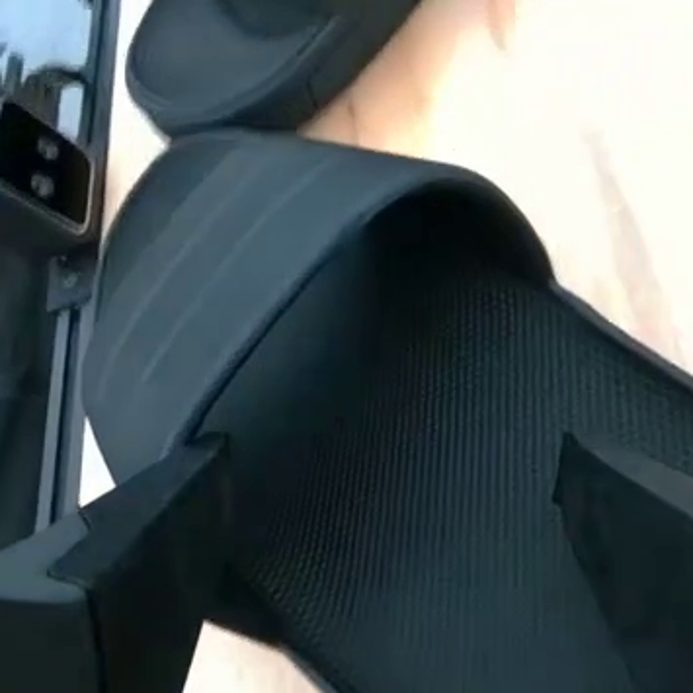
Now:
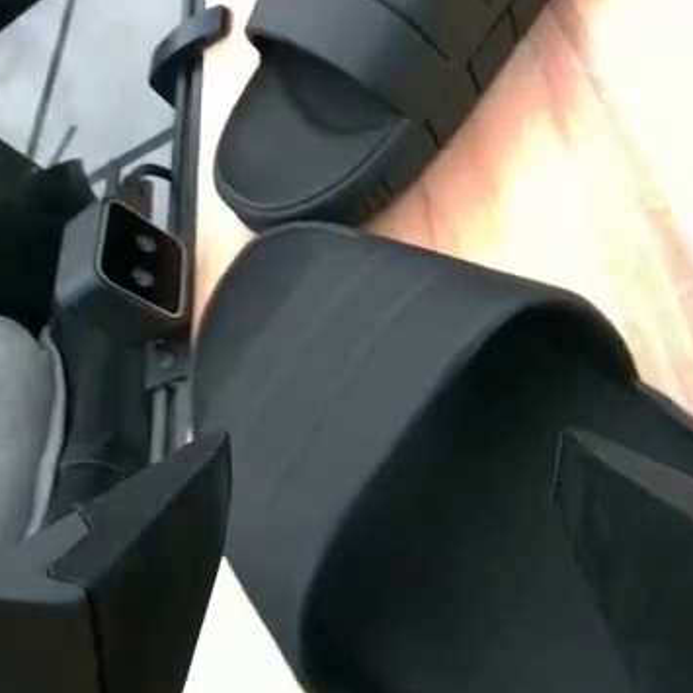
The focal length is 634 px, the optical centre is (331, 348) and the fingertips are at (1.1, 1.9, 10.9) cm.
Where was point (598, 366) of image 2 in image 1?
[509, 262]
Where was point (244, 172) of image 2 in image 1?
[159, 72]
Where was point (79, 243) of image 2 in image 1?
out of view
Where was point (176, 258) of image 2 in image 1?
[83, 170]
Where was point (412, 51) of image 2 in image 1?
out of view
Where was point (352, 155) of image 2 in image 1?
[276, 57]
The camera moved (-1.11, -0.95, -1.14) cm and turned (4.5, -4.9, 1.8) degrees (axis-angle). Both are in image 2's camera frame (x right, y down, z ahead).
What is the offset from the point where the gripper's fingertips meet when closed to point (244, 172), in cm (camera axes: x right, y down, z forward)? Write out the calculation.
Match in image 1: (159, 72)
Lens distortion: small
With the camera's turn undone = (159, 72) rotated by (-4.5, 4.9, -1.8) degrees = (213, 138)
Parallax in y = 138 - 172 = -34 px
Pixels from centre = 138 - 348 = -210 px
Depth = (focal length * move down - pixels from centre * move ahead) / parallax = (634 * (-0.95) - (-210) * (-1.14)) / (-34) = (-602.3 - 239.4) / (-34) = -841.7 / (-34) = 24.8 cm
Right of the camera = (x - centre x) * depth / focal length = (244 - 331) * 24.8 / 634 = -3.4 cm
Down from the camera = (y - centre y) * depth / focal length = (172 - 348) * 24.8 / 634 = -6.9 cm
Offset = (right, down, depth) - fingertips = (-3.4, -6.9, 24.8) - (1.1, 1.9, 10.9) = (-4.5, -8.8, 13.9) cm
Between the fingers? no
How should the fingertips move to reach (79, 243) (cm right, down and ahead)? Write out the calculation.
Match in image 1: out of view, so can't triangulate
Estimated depth: about 24.3 cm
Right of the camera = (x - centre x) * depth / focal length = (79 - 331) * 24.3 / 634 = -9.7 cm
Down from the camera = (y - centre y) * depth / focal length = (243 - 348) * 24.3 / 634 = -4.0 cm
Offset = (right, down, depth) - fingertips = (-9.7, -4.0, 24.3) - (1.1, 1.9, 10.9) = (-10.8, -5.9, 13.4) cm
Between the fingers? no
